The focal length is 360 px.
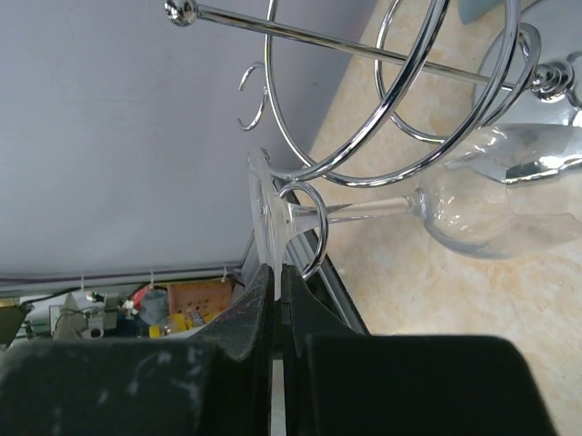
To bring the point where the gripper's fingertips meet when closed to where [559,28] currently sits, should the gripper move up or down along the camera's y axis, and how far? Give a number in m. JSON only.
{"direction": "up", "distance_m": 0.169}

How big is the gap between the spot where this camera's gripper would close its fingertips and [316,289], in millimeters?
465

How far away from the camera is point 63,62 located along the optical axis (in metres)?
0.450

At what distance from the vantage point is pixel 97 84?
48.5 cm

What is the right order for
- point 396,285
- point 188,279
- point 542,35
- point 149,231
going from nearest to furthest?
point 542,35 → point 396,285 → point 149,231 → point 188,279

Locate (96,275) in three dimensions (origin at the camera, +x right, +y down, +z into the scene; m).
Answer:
(-0.414, 0.117, 0.754)

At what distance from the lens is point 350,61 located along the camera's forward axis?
1.721 ft

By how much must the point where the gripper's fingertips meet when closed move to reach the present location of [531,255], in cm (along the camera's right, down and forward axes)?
(21.5, 1.0, 16.1)

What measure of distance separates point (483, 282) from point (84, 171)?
1.927 feet

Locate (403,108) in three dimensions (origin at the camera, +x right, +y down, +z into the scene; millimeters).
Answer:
(138, -138, 436)

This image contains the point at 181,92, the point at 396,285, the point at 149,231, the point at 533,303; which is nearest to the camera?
the point at 533,303

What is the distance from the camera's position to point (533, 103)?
290 millimetres

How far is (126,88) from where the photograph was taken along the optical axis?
0.502 m

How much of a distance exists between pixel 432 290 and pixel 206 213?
48.8 centimetres

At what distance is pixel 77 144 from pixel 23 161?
8.1 cm

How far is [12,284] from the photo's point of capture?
678mm

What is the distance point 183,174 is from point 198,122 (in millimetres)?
111

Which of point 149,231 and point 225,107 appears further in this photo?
point 149,231

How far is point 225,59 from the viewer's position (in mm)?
523

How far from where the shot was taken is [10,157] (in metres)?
0.513

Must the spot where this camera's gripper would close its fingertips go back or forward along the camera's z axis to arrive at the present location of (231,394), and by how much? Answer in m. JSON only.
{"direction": "back", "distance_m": 0.110}

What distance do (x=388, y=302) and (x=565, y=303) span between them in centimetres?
20.6

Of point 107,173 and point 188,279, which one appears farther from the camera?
point 188,279

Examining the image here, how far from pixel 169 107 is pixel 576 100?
497mm

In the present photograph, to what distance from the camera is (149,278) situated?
80.0 centimetres

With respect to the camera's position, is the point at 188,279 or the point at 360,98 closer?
the point at 360,98

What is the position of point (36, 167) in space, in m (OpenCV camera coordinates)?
(-0.388, -0.082, 0.539)
